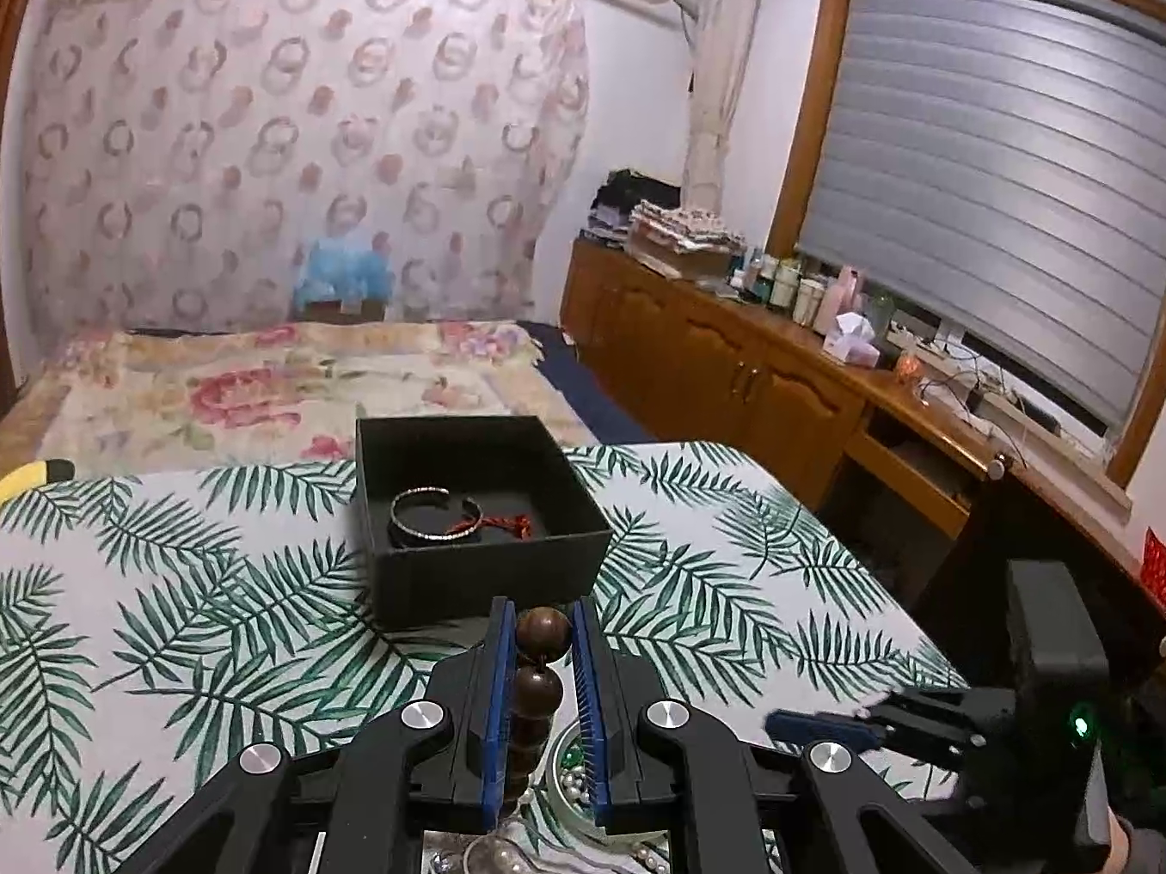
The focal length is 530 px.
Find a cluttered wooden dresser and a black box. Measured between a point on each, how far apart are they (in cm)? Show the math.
Cluttered wooden dresser: pixel (696, 363), depth ≈ 165.5 cm
Black box: pixel (513, 468), depth ≈ 38.3 cm
Offset in the image plane ≈ 63.9 cm
Depth offset = 165.5 − 38.3 = 127.2 cm
Total distance = √(offset in the image plane² + depth offset²) = √(63.9² + 127.2²) = 142.3 cm
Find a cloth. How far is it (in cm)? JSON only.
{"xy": [146, 627], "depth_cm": 22.0}
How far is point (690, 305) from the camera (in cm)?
164.4
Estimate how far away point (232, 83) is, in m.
1.230
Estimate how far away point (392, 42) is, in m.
1.396
